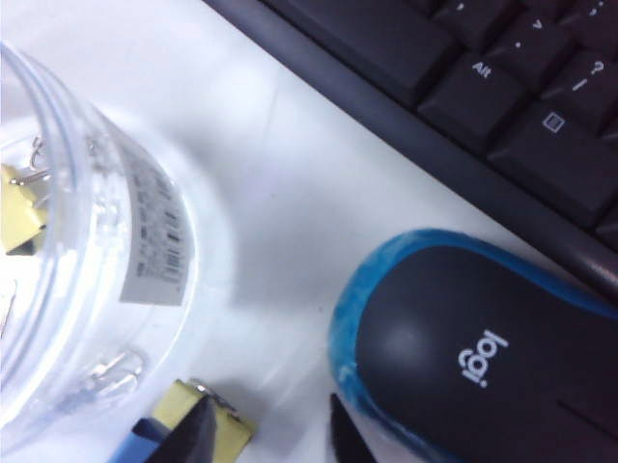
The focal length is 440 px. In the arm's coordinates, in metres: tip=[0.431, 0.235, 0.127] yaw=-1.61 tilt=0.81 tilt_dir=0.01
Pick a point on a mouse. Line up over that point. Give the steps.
Mouse: at (479, 357)
Going straight down, the gripper lands at: (291, 385)
Error right in the picture ≈ 0.044 m
Error up in the picture ≈ 0.011 m
Picture right, in the arm's axes = (cos(yaw), sin(yaw)) = (cos(-1.61), sin(-1.61)) = (-0.039, -0.999)
Picture up, in the arm's axes = (-sin(yaw), cos(yaw)) = (0.999, -0.039)
Move = error right * picture right + error up * picture up = 0.044 * (-0.039, -0.999) + 0.011 * (0.999, -0.039) = (0.009, -0.044) m
New position = tip + move = (0.431, 0.235) + (0.009, -0.044) = (0.440, 0.191) m
Distance to move = sqrt(0.009^2 + (-0.044)^2) = 0.045 m
Already lined up (within 0.02 m)? 0.045 >= 0.02, so no
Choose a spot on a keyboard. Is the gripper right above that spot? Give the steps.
Keyboard: at (492, 92)
Going straight down, the gripper lands at: (291, 385)
Error right in the picture ≈ 0.056 m
Error up in the picture ≈ 0.080 m
Picture right, in the arm's axes = (cos(yaw), sin(yaw)) = (cos(-1.61), sin(-1.61)) = (-0.039, -0.999)
Picture up, in the arm's axes = (-sin(yaw), cos(yaw)) = (0.999, -0.039)
Move = error right * picture right + error up * picture up = 0.056 * (-0.039, -0.999) + 0.080 * (0.999, -0.039) = (0.078, -0.059) m
New position = tip + move = (0.431, 0.235) + (0.078, -0.059) = (0.509, 0.176) m
Distance to move = sqrt(0.078^2 + (-0.059)^2) = 0.098 m
Lined up (within 0.02 m)? 0.098 >= 0.02, so no
